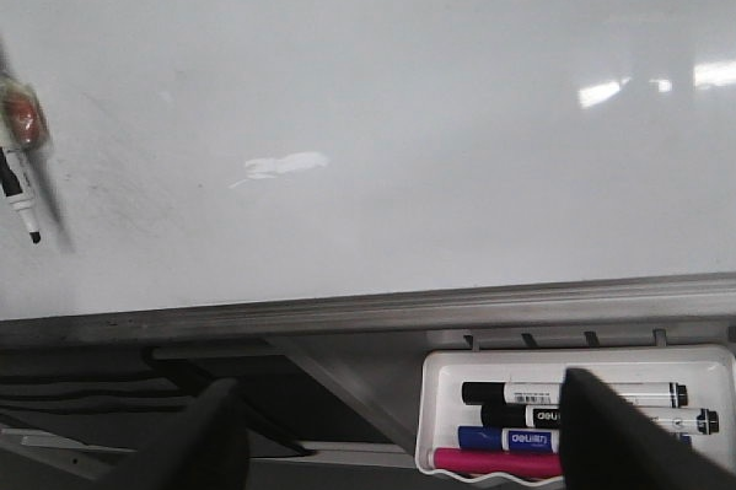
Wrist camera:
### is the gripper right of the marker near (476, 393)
No

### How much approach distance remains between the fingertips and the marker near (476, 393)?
0.264 m in the pointing direction.

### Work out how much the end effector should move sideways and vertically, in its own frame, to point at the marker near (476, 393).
Go 0.058 m right and 0.170 m down.

